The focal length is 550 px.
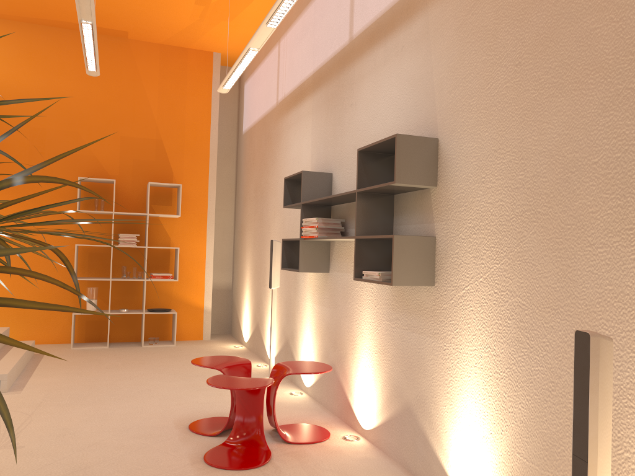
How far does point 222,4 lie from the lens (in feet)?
19.5

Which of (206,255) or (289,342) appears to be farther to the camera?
(206,255)

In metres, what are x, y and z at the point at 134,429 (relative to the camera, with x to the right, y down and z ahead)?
(-1.21, 1.27, 3.65)

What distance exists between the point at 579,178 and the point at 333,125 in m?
2.57

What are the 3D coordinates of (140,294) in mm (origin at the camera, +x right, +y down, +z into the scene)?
(-2255, 723, 7005)

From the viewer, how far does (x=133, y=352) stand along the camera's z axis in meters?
6.29

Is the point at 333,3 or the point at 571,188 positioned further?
the point at 333,3

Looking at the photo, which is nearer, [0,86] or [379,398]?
[379,398]

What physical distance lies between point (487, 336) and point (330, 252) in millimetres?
1976

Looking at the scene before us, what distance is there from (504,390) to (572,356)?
0.43 m

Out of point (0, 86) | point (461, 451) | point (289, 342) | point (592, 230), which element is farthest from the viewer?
point (0, 86)

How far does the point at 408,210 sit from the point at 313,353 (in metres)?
1.88

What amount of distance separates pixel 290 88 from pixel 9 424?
500 centimetres

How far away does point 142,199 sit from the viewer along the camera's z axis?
7.03 metres

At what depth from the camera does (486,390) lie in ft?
8.15

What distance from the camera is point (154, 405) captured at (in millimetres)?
4233

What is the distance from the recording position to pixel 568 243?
2.07 meters

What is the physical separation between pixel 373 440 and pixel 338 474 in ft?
1.79

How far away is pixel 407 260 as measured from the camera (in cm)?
286

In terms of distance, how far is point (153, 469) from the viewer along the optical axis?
301 centimetres

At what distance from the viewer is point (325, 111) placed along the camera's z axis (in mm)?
4560

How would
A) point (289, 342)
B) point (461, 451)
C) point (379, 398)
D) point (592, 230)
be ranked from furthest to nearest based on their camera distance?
point (289, 342) > point (379, 398) > point (461, 451) > point (592, 230)

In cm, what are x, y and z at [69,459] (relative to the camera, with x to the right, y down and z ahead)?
(-140, 125, 311)
